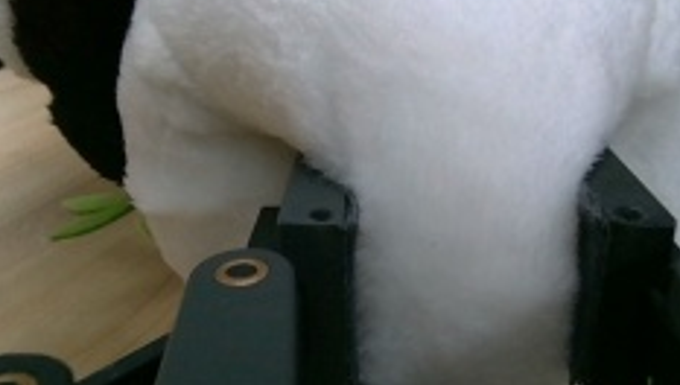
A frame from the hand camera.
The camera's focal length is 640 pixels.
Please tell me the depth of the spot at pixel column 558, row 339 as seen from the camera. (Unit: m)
about 0.088 m
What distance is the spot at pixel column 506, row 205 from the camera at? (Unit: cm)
about 8.1 cm
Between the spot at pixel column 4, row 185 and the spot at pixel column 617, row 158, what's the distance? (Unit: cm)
about 23.1 cm
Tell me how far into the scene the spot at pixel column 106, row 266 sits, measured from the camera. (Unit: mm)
about 234 mm
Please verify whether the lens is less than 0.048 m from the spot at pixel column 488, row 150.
nope
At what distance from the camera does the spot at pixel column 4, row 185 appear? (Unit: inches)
about 9.8 in
